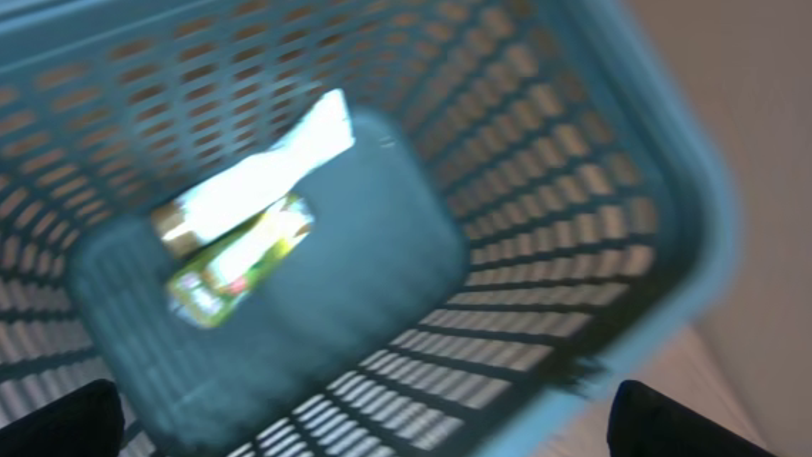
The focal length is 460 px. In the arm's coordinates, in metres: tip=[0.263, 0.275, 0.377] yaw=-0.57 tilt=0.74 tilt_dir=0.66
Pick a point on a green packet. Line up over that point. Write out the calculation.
Green packet: at (221, 275)
Going straight down, the gripper lands at: (240, 364)
Error right in the image ≈ -0.023 m
Error up in the image ≈ 0.073 m
Image right, in the arm's axes = (cos(yaw), sin(yaw)) = (cos(-0.57), sin(-0.57)) = (0.842, -0.540)
Image up, in the arm's axes = (-sin(yaw), cos(yaw)) = (0.540, 0.842)
Move = error right × image right + error up × image up = -0.023 × (0.842, -0.540) + 0.073 × (0.540, 0.842) = (0.020, 0.074) m
New position = tip + move = (0.263, 0.275) + (0.020, 0.074) = (0.283, 0.349) m
Length of the move = √(0.020² + 0.074²) = 0.077 m
Already lined up (within 0.02 m)? 0.077 ≥ 0.02, so no
